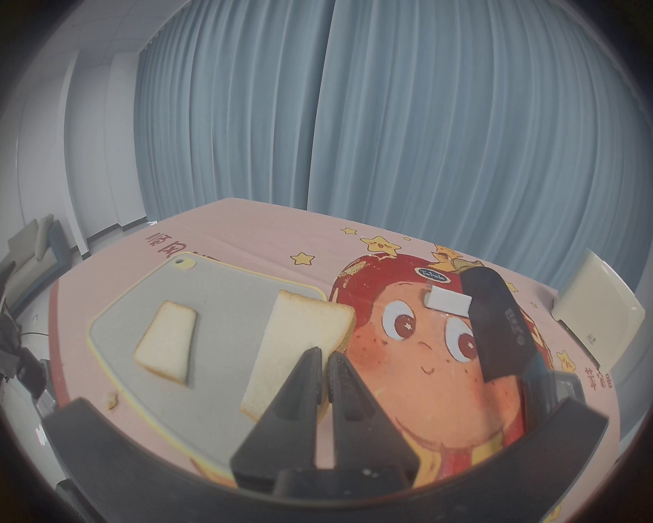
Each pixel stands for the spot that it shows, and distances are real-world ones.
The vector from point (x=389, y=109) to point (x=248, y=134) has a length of 844 millimeters.
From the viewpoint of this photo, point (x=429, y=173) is 712 millimeters away.
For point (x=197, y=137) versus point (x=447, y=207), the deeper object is point (x=197, y=137).
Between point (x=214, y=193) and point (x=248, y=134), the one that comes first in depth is point (x=248, y=134).
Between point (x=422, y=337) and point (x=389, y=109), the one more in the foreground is point (x=422, y=337).
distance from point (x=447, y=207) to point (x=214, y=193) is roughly 1639 millimeters
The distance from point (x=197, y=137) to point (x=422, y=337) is 1828 millimeters.
